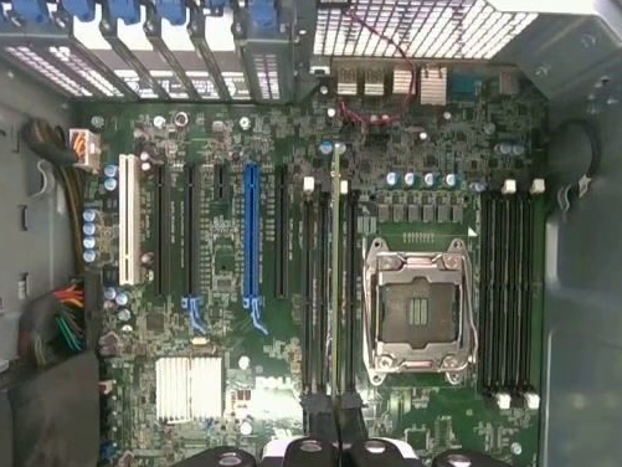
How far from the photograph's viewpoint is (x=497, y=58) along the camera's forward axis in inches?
12.03

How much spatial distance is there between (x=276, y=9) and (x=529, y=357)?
0.28 meters

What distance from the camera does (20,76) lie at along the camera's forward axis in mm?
272

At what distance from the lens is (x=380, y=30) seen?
0.27 meters

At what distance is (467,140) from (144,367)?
0.900 feet

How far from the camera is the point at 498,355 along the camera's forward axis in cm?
34.0

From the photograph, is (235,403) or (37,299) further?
(235,403)

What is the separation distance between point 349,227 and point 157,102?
6.17 inches

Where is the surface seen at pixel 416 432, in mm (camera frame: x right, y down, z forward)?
(75, 142, 340)

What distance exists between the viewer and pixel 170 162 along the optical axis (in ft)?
1.10

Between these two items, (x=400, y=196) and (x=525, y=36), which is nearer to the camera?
(x=525, y=36)

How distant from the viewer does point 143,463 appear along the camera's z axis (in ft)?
1.09

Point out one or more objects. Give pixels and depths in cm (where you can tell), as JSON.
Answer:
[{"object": "ram", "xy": [337, 262]}, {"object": "open processor socket", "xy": [415, 307], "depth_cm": 33.8}]

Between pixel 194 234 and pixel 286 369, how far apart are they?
11.3cm

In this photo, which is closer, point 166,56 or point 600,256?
point 166,56

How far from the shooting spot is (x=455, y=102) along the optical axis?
34.4 cm

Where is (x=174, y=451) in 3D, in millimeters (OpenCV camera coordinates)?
(-95, 152, 333)

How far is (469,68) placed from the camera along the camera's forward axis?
319 millimetres
